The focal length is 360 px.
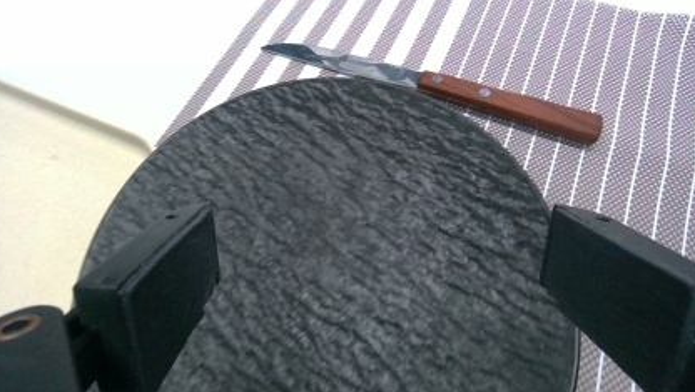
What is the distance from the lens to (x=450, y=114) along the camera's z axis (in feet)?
0.589

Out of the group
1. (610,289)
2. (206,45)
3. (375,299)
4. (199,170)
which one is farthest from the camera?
(206,45)

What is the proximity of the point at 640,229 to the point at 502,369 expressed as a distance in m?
0.101

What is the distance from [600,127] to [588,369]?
0.117m

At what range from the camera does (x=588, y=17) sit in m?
0.229

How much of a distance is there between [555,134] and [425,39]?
99 mm

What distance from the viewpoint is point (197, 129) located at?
0.188m

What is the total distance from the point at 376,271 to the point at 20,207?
0.657 ft

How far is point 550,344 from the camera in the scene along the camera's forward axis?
0.452 ft

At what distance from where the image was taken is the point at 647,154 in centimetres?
18.8

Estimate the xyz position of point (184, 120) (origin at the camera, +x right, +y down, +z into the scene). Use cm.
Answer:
(-9.9, -4.6, 21.9)

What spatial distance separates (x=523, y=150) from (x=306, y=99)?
0.390 feet

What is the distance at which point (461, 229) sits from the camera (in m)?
0.164

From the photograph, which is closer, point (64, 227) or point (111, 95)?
point (64, 227)

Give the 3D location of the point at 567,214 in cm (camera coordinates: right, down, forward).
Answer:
(5.2, 0.4, 8.5)

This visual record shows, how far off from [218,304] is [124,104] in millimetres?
152

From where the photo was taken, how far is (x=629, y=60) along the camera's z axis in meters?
0.213

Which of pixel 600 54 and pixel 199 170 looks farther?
pixel 600 54

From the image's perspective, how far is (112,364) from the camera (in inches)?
2.42

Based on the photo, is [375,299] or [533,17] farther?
[533,17]

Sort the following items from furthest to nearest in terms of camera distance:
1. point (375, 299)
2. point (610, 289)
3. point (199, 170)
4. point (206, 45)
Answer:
point (206, 45), point (199, 170), point (375, 299), point (610, 289)

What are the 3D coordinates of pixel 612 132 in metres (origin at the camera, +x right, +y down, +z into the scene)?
(0.142, -0.034, 0.194)

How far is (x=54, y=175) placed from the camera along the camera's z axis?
0.206m
